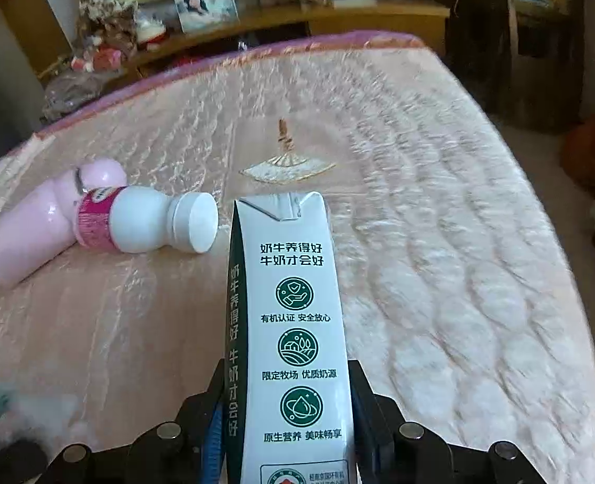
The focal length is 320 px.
How far does the spot at pixel (19, 230) sit from the quilted pink mattress at (437, 257)? Use a full sentence. The 3D distance between the quilted pink mattress at (437, 257) and the spot at pixel (19, 230) comes to 0.321 m.
How far away from the viewer does the spot at pixel (85, 125) sit? Use a full sentence. From the viewpoint of this photo, the spot at pixel (85, 125) is 0.498 m away.
Is the spot at pixel (232, 171) in excess of 0.6 m from the lens? Reply YES or NO. NO
What distance separates the quilted pink mattress at (437, 257) from the camera? Use a full sentence. From where the picture was taken, the quilted pink mattress at (437, 257) is about 0.174 m away.
I'd like the distance from the camera to the spot at pixel (168, 172). Use a full sentence. From where the picture was taken, the spot at pixel (168, 172) is about 0.287 m away.
Determine whether the spot at pixel (19, 230) is located at a distance greater than 0.099 m from the camera. Reply YES or NO. YES
